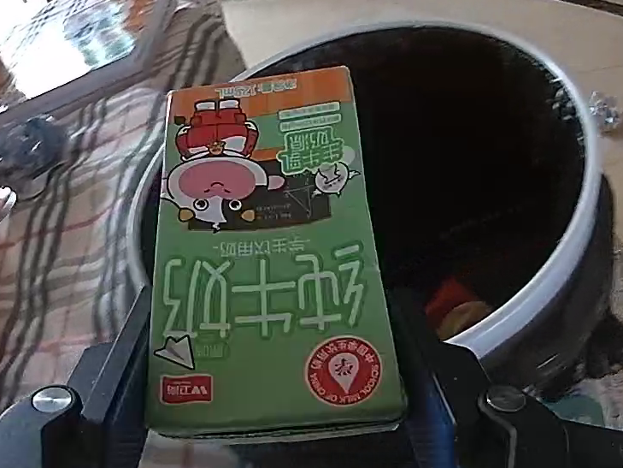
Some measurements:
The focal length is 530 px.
Quick check: width of the green packet @ column 273, row 342? Roughly is fine. Write numbers in words.
Answer: five centimetres
Say the depth of the green packet @ column 273, row 342. Roughly is fine. Write numbers in words.
Answer: nine centimetres
